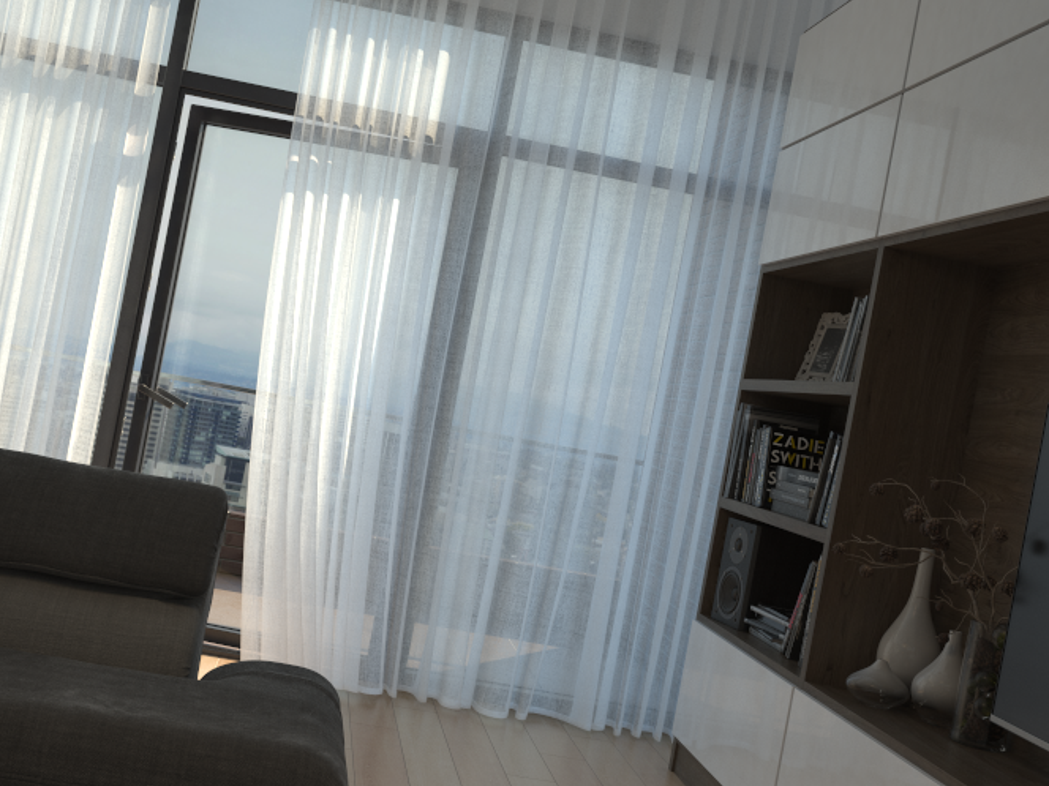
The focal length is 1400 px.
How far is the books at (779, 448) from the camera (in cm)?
455.4
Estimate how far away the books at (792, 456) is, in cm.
429.2
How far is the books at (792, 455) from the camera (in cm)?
435.6
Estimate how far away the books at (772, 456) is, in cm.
446.4
